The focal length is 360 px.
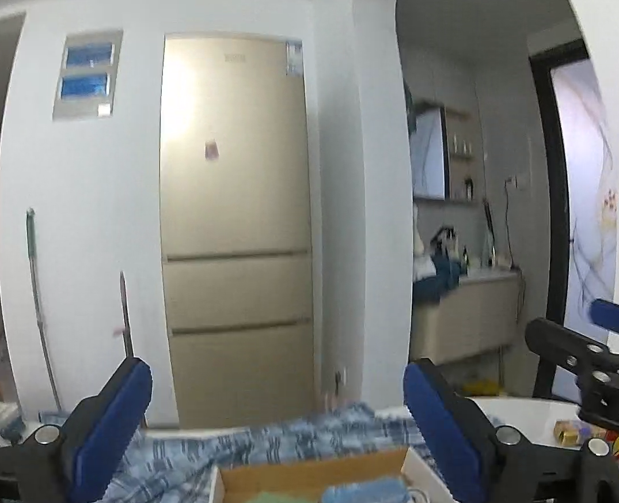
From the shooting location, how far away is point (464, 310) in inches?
62.52

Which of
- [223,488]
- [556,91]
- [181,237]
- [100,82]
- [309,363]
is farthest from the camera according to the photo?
[556,91]

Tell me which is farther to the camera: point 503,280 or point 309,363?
point 503,280

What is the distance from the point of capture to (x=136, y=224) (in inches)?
58.82

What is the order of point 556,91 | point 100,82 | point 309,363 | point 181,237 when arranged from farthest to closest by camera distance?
point 556,91, point 100,82, point 309,363, point 181,237

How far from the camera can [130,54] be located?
1.43 meters

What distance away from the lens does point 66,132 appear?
1.35m

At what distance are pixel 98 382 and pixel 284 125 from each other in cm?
147.3

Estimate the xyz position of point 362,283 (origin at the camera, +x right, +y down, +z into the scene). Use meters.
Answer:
(0.223, 0.131, 1.470)

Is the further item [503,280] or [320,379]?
[320,379]

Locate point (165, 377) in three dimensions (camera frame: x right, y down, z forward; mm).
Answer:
(-698, 619, 1555)

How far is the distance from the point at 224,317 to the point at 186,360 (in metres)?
0.20

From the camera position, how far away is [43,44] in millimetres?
1240

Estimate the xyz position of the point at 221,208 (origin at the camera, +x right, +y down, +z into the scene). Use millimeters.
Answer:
(-289, -143, 1145)

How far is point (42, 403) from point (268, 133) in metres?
1.73

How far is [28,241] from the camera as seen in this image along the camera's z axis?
4.253 ft

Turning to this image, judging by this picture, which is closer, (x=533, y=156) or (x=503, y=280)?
(x=503, y=280)

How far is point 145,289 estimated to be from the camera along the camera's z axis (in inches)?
59.77

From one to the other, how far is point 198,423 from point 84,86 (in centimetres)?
164.3

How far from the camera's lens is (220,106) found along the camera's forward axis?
1123 millimetres

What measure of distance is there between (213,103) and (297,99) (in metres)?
0.31

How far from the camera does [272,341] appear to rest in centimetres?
122.1

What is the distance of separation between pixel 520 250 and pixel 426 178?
768 millimetres
